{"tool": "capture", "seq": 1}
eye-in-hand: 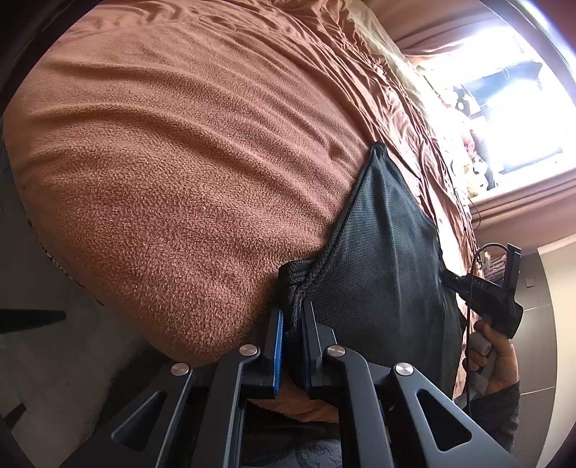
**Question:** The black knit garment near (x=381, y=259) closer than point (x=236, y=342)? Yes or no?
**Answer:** no

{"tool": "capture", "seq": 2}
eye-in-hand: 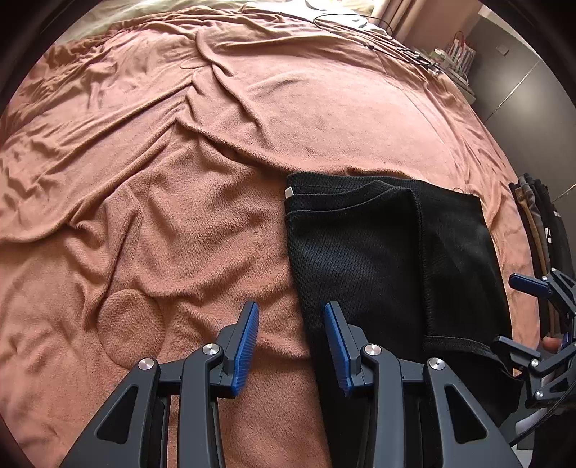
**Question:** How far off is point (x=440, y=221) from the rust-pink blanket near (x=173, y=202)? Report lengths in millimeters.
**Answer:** roughly 219mm

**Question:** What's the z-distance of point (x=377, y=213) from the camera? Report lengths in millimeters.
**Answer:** roughly 144mm

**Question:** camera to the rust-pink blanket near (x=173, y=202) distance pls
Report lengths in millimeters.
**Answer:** roughly 135mm

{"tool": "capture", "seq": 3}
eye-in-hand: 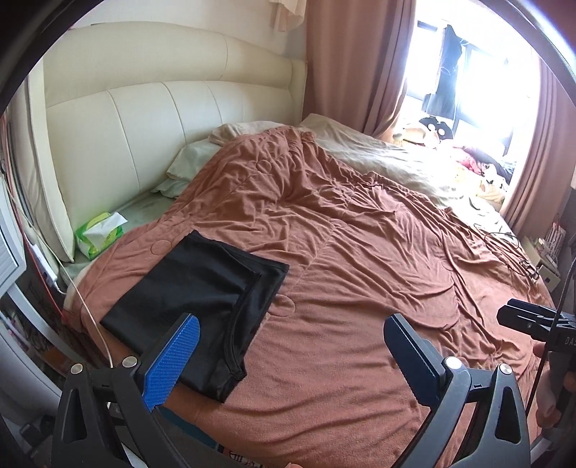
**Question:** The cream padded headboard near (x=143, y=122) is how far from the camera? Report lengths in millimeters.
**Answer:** roughly 464mm

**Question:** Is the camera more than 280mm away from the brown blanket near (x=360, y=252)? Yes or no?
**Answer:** yes

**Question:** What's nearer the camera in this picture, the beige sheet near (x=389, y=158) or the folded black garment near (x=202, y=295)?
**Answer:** the folded black garment

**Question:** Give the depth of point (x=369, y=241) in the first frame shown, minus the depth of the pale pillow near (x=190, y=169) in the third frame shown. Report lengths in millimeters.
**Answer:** -432mm

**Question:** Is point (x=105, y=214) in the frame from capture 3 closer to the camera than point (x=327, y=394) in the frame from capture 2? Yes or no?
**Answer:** no

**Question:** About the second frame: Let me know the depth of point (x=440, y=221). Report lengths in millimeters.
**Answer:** roughly 166mm

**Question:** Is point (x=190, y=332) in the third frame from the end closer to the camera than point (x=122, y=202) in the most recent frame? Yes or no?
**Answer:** yes

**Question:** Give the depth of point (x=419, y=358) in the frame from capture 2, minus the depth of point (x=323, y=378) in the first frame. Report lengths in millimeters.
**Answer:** 56mm

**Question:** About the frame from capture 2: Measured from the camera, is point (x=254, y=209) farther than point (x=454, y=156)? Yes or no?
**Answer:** no

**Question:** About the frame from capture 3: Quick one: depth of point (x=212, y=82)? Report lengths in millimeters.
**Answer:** roughly 682mm

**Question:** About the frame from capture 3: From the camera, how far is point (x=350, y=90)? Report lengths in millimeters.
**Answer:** roughly 1214mm

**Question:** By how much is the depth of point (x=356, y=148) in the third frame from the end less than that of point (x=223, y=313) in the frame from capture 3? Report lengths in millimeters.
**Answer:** 102mm

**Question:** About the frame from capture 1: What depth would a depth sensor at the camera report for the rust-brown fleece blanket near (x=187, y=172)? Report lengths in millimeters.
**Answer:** roughly 95mm

